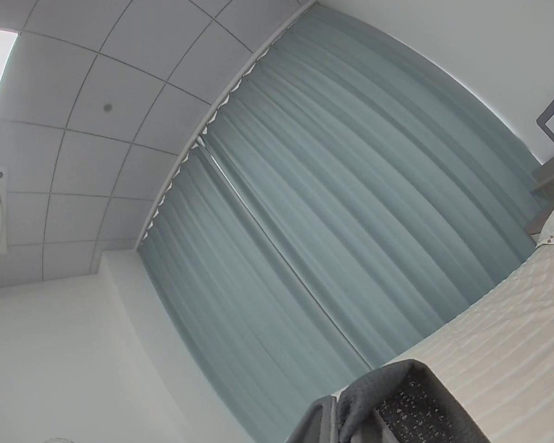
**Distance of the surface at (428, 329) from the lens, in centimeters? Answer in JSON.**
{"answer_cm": 117.1}

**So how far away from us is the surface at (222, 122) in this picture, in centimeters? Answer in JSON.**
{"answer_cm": 229.2}

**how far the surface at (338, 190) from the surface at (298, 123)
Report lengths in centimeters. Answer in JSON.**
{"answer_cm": 62.8}

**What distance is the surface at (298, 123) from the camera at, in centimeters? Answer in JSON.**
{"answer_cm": 181.8}

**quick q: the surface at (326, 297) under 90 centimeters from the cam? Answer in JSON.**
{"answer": false}

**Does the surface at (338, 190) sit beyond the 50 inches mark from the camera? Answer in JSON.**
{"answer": true}

